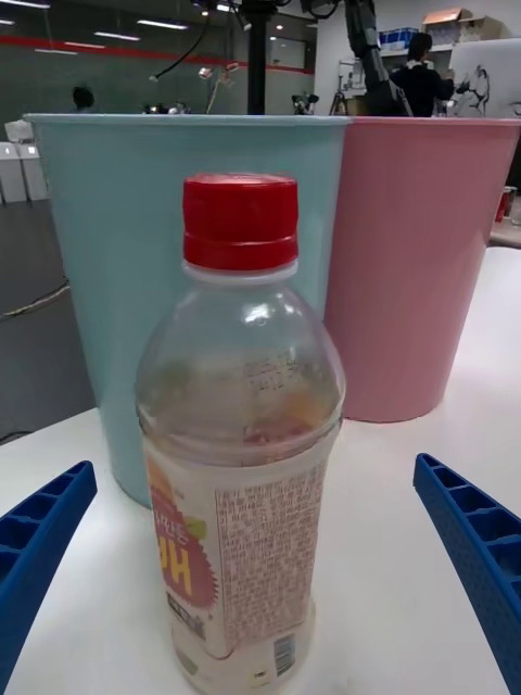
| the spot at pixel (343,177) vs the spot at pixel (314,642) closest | the spot at pixel (314,642) |
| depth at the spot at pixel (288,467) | 12.1 centimeters |
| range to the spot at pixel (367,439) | 33.7 centimeters |
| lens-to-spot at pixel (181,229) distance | 17.3 centimeters |
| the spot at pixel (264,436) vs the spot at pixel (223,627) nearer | the spot at pixel (264,436) |
